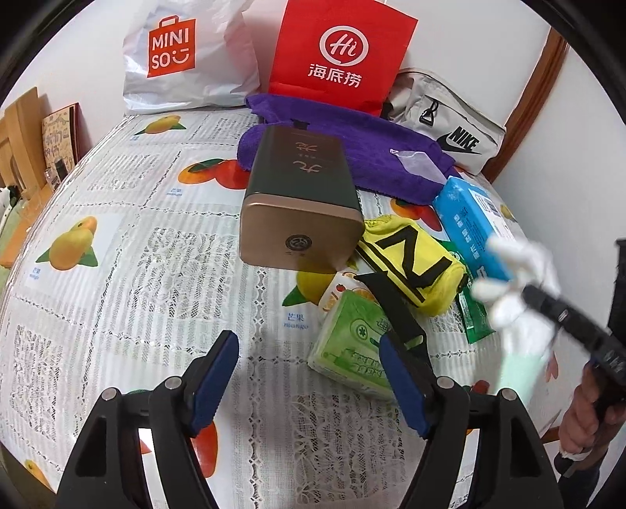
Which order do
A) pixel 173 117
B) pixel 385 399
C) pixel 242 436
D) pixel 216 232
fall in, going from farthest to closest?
pixel 173 117
pixel 216 232
pixel 385 399
pixel 242 436

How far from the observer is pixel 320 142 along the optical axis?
19.2cm

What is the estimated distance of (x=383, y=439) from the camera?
0.13m

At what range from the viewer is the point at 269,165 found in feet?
0.51

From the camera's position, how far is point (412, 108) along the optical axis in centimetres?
38.8

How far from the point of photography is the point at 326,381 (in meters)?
0.15

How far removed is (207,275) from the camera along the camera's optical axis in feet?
0.55

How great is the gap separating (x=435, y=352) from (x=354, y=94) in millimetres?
442

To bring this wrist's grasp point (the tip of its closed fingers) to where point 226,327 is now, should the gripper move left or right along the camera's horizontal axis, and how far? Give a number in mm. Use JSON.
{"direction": "left", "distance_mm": 54}

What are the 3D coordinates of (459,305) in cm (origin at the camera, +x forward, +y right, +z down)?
(20.8, 15.3, 3.4)

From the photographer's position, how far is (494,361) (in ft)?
0.61

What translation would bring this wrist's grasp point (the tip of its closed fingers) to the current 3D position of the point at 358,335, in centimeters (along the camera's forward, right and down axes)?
(0.8, 3.0, 0.3)

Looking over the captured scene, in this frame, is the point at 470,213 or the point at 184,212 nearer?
the point at 184,212

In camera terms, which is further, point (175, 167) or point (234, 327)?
point (175, 167)

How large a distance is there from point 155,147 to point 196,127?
2.88 inches

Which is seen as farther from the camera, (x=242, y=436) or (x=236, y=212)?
(x=236, y=212)

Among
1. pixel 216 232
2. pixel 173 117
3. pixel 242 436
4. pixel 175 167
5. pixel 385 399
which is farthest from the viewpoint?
pixel 173 117

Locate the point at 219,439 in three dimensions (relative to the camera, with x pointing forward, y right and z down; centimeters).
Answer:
(11.0, -5.3, 9.9)

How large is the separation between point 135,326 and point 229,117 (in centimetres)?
33.8

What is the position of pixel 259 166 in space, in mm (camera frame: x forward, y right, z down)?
(155, -35, -74)

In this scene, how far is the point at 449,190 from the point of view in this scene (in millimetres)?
263

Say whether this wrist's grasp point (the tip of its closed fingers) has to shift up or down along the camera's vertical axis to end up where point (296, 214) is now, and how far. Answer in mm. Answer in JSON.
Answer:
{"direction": "up", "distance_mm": 69}

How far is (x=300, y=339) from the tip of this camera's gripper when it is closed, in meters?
0.03

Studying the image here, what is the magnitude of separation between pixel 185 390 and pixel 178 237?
146 mm

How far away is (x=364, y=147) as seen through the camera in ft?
1.12

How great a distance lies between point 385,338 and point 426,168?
0.35 metres

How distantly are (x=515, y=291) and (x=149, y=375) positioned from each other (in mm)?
267
